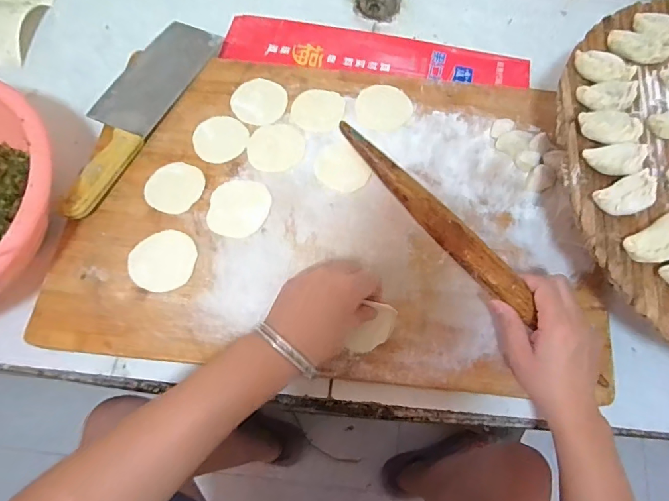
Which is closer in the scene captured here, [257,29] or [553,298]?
[553,298]

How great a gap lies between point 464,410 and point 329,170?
0.292 m

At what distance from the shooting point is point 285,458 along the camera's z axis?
3.262 ft

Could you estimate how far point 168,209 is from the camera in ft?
1.616

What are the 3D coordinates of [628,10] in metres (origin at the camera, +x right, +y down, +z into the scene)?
(0.315, -0.257, 0.457)

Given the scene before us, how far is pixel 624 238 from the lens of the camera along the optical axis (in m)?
0.342

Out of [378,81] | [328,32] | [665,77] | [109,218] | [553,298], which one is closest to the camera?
[553,298]

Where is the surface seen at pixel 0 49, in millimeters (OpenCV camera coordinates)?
(-419, -253, 609)

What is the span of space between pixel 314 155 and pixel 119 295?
0.818 ft

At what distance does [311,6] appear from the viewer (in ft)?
2.104

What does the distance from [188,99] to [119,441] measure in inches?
15.24

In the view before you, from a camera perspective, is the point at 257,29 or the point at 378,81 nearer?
the point at 378,81

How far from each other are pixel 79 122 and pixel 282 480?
0.872m

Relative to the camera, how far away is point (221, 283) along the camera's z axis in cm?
46.2

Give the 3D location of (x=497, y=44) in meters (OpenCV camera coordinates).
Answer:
(0.225, -0.283, 0.603)

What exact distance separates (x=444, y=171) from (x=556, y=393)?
0.870 feet

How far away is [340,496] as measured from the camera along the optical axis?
1026 mm

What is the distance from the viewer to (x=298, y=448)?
3.314 ft

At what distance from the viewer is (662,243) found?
1.083ft

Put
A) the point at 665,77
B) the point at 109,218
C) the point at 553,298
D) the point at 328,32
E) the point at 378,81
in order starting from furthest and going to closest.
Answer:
the point at 328,32 → the point at 378,81 → the point at 109,218 → the point at 665,77 → the point at 553,298

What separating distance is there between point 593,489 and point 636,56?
396 mm

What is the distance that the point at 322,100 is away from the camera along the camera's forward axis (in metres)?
0.540
